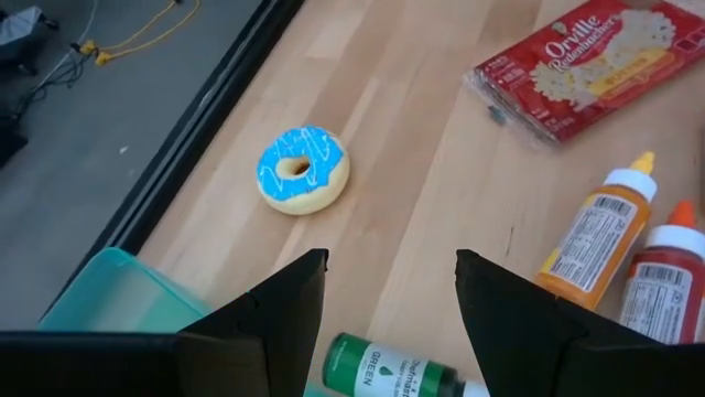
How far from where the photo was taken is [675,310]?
0.591 feet

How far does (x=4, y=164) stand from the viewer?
2.11m

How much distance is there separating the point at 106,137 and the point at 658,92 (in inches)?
92.68

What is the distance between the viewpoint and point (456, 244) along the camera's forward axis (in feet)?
0.86

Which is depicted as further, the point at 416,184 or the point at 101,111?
the point at 101,111

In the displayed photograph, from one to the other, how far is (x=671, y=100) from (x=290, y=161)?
0.30 m

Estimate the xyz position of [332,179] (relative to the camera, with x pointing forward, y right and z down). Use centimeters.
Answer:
(29.2, -1.9, -1.9)

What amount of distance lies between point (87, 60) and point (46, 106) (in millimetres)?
410

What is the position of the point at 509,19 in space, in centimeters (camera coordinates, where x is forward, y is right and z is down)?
(35.5, 15.4, -18.3)

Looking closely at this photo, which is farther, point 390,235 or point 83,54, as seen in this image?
point 83,54

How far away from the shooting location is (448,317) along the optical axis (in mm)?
241

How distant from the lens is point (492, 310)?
0.08 m

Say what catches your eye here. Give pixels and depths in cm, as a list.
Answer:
- table (392,298): 25.7 cm
- blue-iced donut (302,167): 31.7 cm

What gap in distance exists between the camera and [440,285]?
0.25 metres

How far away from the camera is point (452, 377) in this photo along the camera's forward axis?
7.92 inches

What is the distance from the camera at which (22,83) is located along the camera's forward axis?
8.202 ft

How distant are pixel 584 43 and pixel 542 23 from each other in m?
0.06

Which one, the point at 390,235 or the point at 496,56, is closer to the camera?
the point at 390,235
